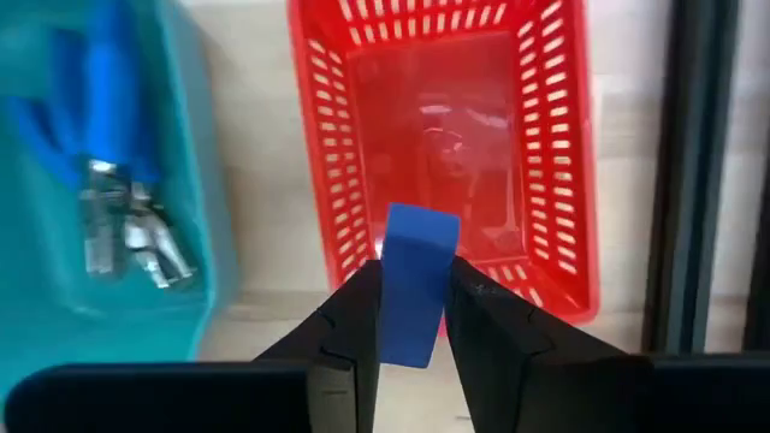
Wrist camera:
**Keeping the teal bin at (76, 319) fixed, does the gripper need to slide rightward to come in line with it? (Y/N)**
N

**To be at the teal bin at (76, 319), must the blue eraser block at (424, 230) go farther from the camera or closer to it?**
farther

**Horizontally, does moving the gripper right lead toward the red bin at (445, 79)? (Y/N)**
Y

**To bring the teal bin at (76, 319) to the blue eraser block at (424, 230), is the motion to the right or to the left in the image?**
right

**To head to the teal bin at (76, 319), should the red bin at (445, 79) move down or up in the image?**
down

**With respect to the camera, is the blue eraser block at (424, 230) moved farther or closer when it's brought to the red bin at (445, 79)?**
farther

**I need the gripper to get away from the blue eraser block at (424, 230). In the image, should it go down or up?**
down

